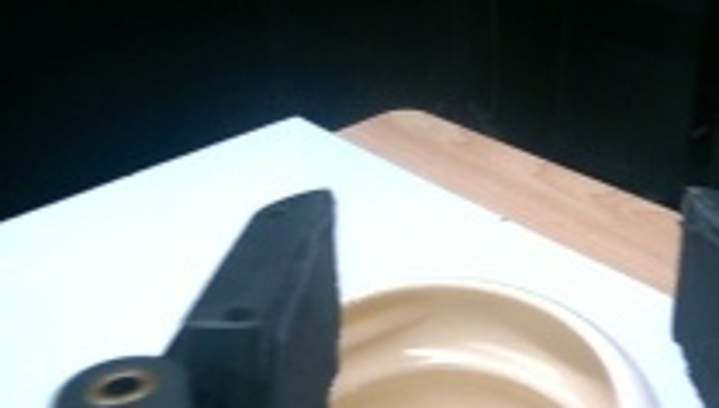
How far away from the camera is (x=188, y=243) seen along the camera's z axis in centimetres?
40.9

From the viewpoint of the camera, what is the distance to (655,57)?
57.20 inches

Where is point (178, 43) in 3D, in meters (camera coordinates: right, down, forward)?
(-0.269, -0.243, 1.170)

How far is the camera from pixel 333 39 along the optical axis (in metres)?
1.34

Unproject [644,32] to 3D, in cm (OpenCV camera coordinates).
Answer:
(57.1, -34.2, 144.5)

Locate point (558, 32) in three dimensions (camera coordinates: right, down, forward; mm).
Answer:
(424, -364, 1559)

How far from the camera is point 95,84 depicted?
3.648ft

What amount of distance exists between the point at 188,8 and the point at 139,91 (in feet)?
0.47

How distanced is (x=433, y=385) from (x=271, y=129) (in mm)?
342

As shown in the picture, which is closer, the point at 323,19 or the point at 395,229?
the point at 395,229

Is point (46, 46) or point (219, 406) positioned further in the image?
point (46, 46)

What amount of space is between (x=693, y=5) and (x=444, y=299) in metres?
1.37

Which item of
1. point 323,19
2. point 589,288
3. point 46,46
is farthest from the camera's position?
point 323,19

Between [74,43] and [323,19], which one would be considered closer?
[74,43]

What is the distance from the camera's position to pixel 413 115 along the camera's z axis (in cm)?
57.5

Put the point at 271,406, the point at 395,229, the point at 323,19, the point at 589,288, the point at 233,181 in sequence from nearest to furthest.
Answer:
the point at 271,406 < the point at 589,288 < the point at 395,229 < the point at 233,181 < the point at 323,19

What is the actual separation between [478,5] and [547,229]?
1059 millimetres

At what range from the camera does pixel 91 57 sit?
109.7 cm

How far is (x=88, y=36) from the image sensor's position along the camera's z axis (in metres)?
1.08

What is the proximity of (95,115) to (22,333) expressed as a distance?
32.60 inches

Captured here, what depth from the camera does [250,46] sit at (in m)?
1.25

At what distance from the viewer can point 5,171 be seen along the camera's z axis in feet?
3.54

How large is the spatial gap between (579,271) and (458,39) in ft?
3.60
